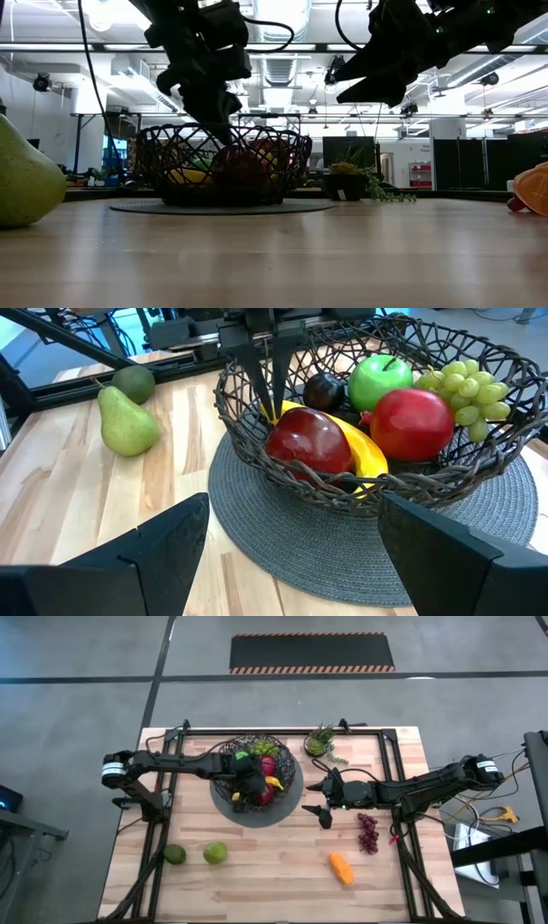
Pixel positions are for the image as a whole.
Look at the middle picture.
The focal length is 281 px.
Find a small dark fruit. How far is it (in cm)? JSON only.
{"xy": [324, 391], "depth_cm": 36.1}
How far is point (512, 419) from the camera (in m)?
0.254
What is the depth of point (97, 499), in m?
0.351
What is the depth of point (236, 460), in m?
0.369
